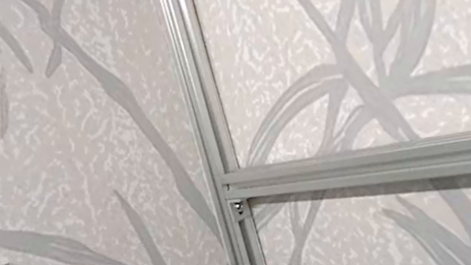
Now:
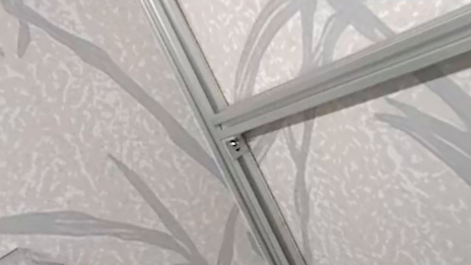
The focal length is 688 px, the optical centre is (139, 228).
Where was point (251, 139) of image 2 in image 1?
[255, 206]
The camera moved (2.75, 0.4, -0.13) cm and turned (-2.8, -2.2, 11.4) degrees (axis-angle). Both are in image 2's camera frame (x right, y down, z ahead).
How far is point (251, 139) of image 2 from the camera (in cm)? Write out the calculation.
Match in image 1: (255, 206)
Lens distortion: small, but non-square pixels can throw off triangulation
Estimated depth ≈ 87.5 cm
